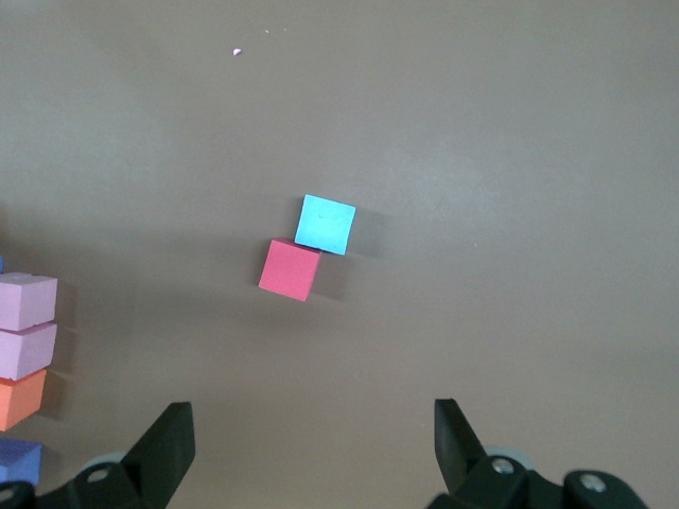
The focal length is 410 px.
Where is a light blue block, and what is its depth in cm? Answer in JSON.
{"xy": [326, 220], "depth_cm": 48.1}
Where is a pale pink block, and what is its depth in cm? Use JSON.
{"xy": [27, 296], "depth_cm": 51.0}
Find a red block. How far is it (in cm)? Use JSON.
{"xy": [291, 265], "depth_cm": 48.8}
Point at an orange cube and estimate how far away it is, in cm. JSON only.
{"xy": [22, 395], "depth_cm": 54.0}
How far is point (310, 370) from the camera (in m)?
0.561
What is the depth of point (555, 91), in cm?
50.8
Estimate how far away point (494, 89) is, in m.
0.511
